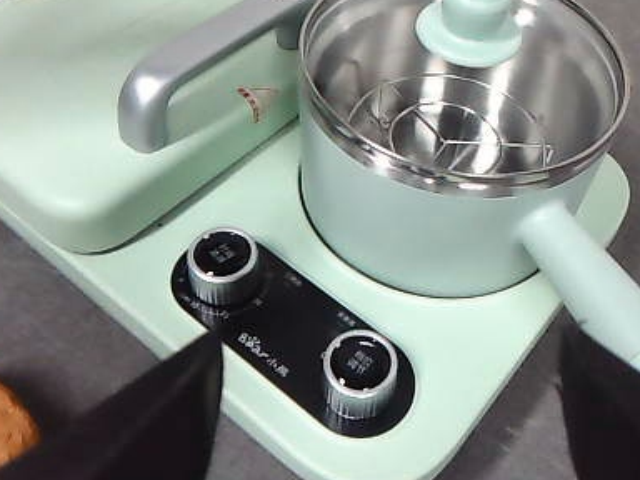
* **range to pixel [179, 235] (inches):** 15.5
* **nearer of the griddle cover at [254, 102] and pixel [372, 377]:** pixel [372, 377]
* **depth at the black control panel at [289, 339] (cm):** 36.1
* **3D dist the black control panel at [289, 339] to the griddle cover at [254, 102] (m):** 0.134
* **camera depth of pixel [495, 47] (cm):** 32.7
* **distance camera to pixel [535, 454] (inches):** 15.2
